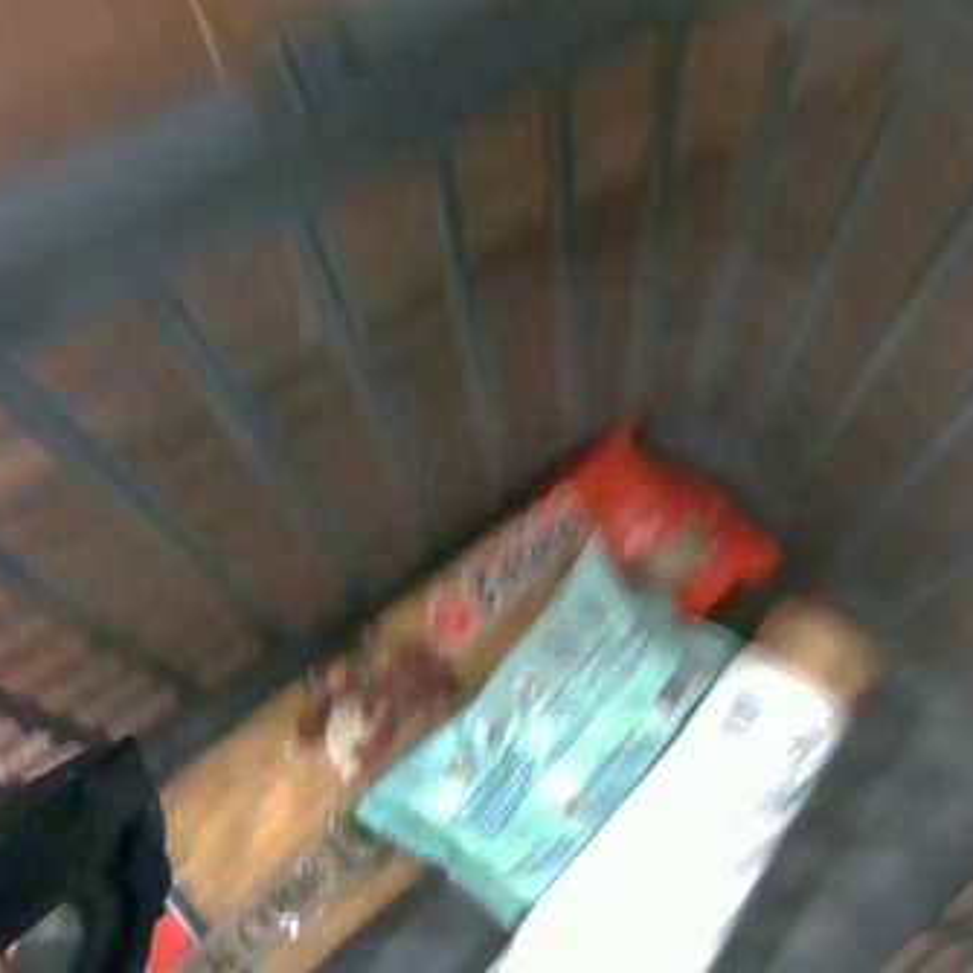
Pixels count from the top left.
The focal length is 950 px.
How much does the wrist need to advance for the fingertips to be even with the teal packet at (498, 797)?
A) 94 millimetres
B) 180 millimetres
B
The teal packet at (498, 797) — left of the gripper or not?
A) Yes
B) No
A
